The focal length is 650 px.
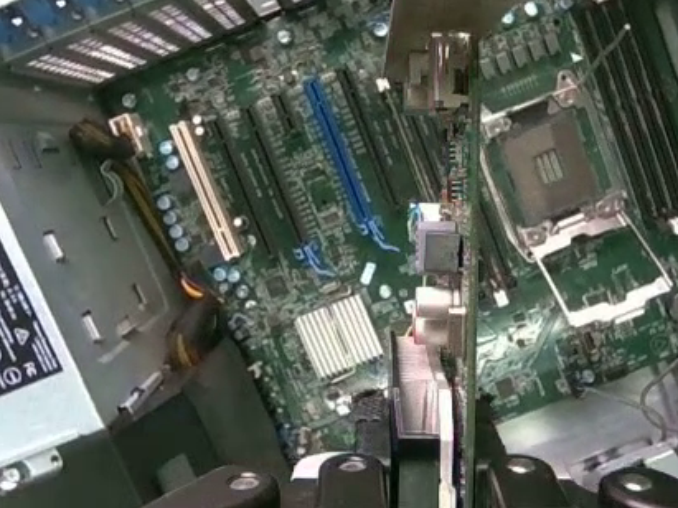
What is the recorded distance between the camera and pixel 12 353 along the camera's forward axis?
0.881ft

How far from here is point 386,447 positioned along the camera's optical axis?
0.125 meters

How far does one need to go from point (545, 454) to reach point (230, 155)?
0.282 metres

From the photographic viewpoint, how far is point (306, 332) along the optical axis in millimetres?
404

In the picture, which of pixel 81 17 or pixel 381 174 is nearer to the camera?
pixel 81 17

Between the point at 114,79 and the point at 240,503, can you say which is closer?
the point at 240,503

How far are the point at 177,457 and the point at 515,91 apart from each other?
0.272 m

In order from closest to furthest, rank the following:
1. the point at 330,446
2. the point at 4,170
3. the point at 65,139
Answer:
1. the point at 4,170
2. the point at 65,139
3. the point at 330,446

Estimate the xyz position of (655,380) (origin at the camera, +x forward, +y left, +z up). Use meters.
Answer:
(0.386, -0.194, -0.077)

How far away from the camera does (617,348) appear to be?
0.404m

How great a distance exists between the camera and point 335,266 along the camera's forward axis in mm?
403

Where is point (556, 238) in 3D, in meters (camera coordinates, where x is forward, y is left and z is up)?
(0.385, -0.132, 0.009)

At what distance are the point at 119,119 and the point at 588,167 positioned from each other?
0.276m

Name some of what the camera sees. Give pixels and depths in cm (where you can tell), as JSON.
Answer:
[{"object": "CPU socket", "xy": [551, 164], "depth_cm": 38.6}, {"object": "gpu", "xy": [456, 305]}]

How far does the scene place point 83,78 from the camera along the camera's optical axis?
1.177 feet

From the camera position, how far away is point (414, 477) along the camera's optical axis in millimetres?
123

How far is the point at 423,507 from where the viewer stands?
12.2 cm

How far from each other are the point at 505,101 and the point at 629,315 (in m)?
0.143
